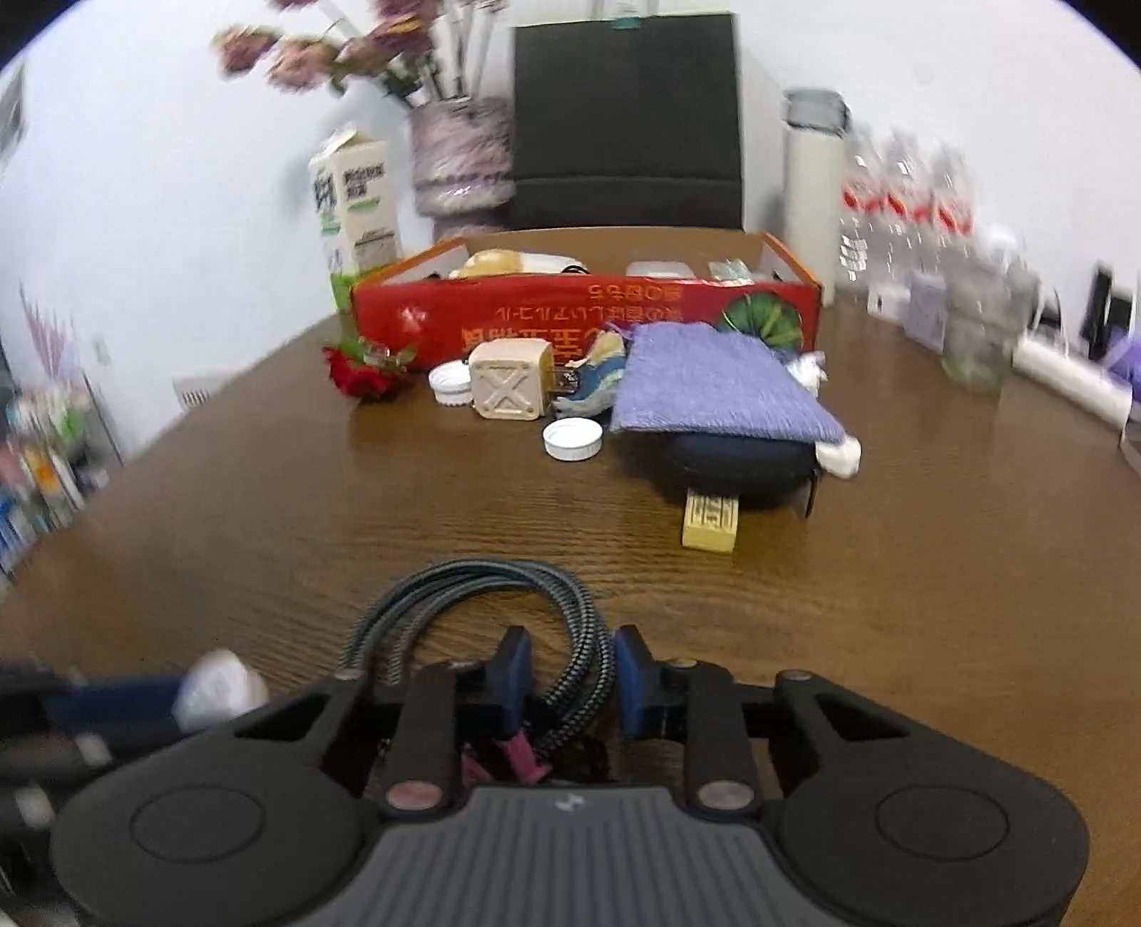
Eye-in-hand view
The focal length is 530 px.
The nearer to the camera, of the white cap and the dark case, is the dark case.
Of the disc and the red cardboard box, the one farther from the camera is the red cardboard box.
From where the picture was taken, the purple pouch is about 0.224 m away.
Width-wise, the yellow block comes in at 0.022 m.
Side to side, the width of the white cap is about 0.030 m.
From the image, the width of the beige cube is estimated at 0.048 m.
